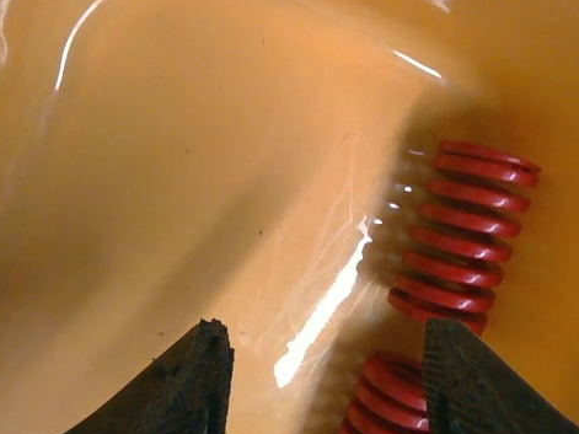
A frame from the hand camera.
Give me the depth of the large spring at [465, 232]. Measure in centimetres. 13.3
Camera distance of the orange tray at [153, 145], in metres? 0.138
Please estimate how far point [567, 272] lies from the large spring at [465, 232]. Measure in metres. 0.028
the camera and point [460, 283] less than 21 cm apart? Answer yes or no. Yes
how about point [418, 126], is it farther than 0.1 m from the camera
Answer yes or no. Yes
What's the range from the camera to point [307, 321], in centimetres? 15.4
